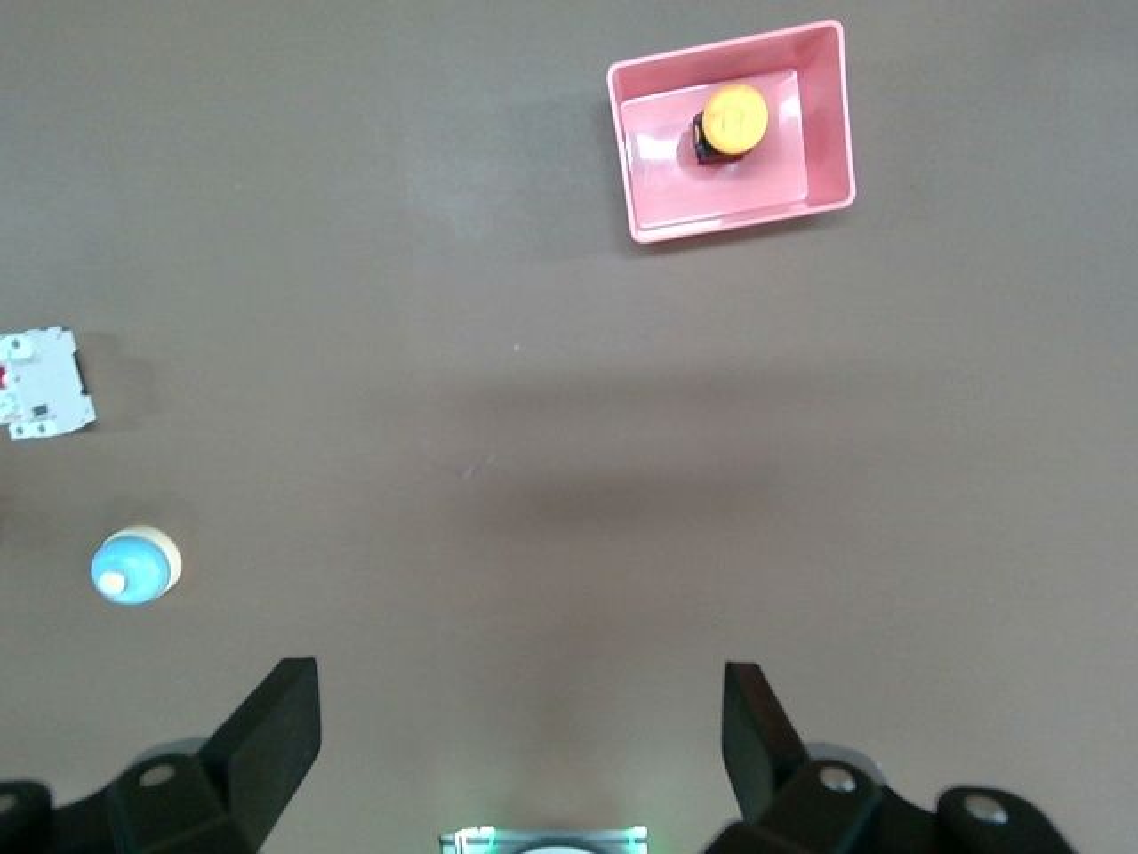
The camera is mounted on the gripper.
Operator: Depth reading at the yellow button at [731, 118]? Report lengths in centimeters. Number only.
Robot: 41.3
Operator: The yellow button at [731, 118] — how wide is it in reality? Report lengths in centimeters. Number only.
Robot: 3.9
